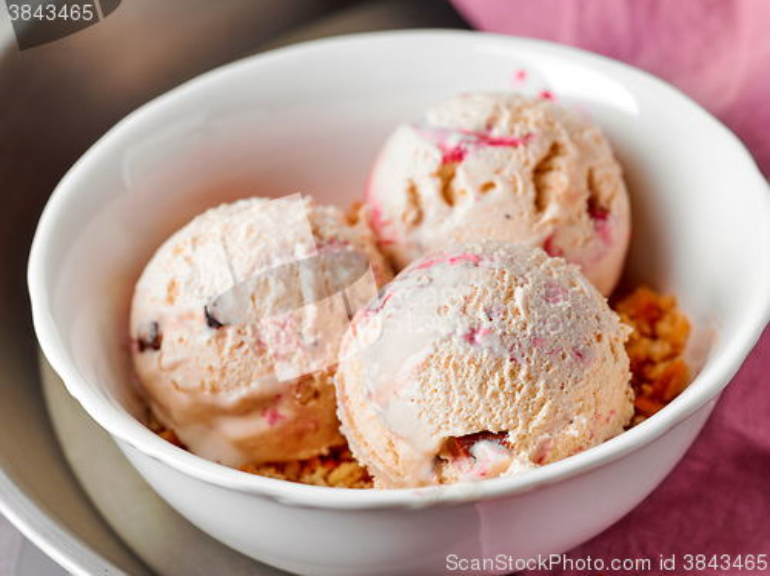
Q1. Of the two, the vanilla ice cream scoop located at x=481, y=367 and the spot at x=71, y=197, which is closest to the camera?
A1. The vanilla ice cream scoop located at x=481, y=367, by the look of it.

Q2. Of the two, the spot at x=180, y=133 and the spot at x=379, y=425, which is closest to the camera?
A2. The spot at x=379, y=425, by the look of it.

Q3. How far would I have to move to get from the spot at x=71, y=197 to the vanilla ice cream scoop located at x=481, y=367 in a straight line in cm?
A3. 9.0 centimeters

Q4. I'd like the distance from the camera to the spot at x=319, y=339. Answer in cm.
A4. Approximately 24.4 centimeters.

